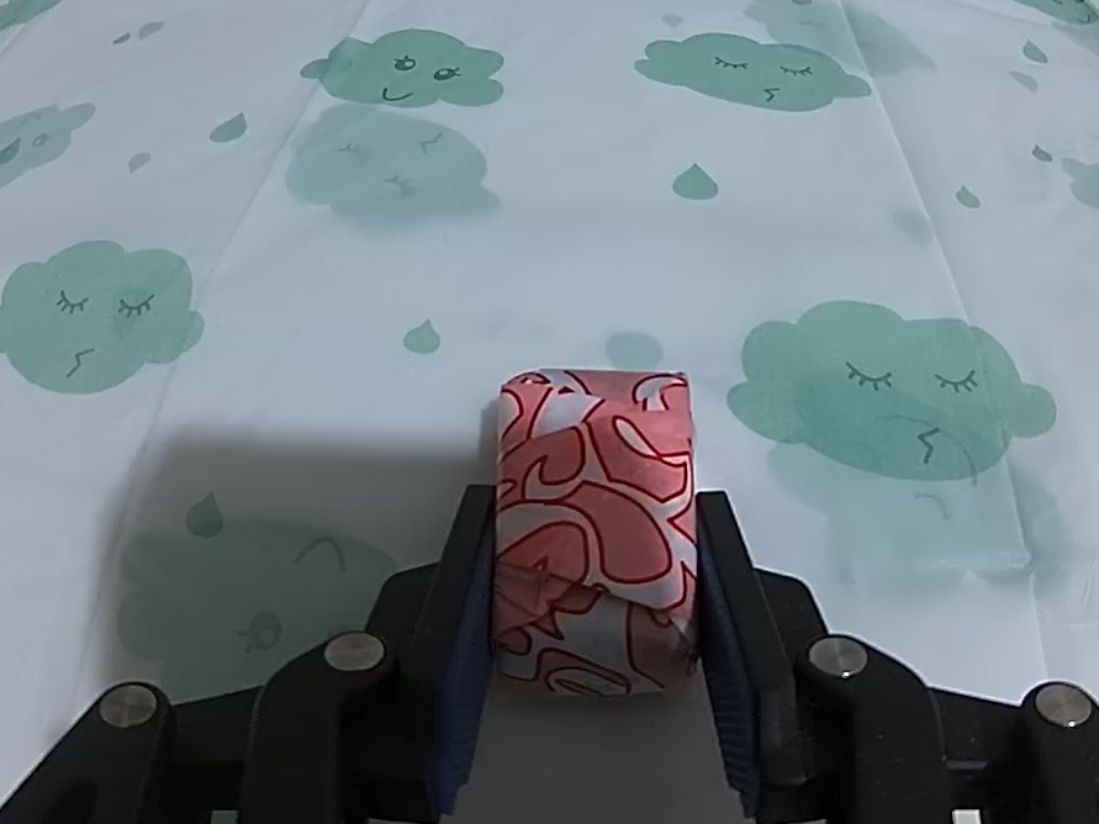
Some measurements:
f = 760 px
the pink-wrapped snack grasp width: 1.1 inches
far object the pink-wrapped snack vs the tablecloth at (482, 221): The tablecloth
